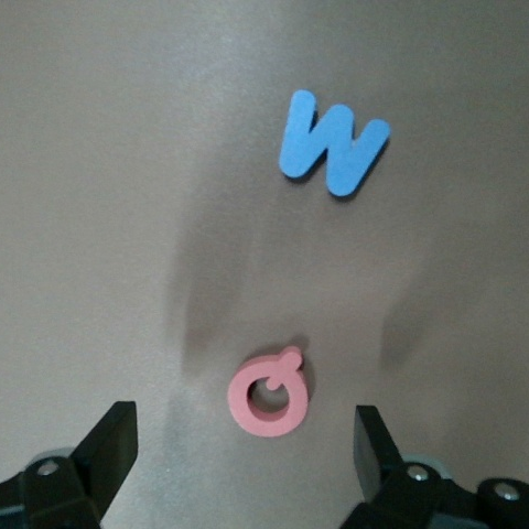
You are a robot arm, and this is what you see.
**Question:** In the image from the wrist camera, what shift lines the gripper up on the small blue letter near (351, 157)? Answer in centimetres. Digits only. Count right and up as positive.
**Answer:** 3.9, 10.4

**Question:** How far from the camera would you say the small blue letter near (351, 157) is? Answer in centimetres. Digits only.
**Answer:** 15.8

